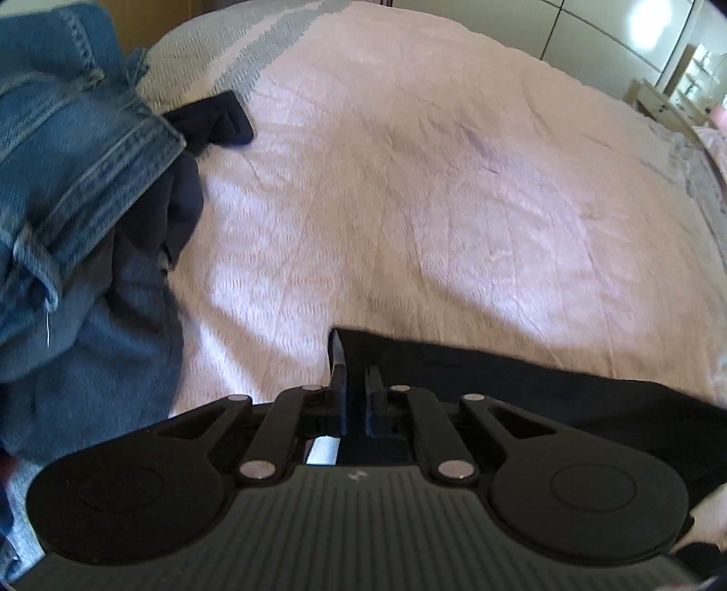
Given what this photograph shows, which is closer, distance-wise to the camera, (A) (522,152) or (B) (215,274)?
(B) (215,274)

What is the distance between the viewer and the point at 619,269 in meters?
0.326

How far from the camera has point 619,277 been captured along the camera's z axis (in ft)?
1.052

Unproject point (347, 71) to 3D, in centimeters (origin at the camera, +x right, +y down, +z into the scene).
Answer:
(-2.2, -33.8, 41.0)

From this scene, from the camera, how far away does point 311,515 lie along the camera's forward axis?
0.164 feet

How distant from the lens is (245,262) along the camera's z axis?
0.258m

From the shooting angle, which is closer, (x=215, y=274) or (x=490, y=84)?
(x=215, y=274)

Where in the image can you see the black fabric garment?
[523, 387]

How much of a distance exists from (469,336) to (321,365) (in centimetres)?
11.7

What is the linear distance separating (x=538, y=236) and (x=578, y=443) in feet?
1.026

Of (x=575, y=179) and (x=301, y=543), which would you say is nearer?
(x=301, y=543)

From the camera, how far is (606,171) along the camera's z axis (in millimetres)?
422

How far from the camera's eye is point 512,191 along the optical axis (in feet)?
1.142

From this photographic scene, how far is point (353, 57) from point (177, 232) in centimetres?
40.4

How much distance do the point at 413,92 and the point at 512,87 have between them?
23.9cm

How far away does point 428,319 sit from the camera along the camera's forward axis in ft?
0.857

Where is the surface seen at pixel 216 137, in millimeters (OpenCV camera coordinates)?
(-156, -176, 305)

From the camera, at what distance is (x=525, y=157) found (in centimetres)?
38.4

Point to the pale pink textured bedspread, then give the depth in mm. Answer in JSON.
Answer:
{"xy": [432, 182], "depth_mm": 332}
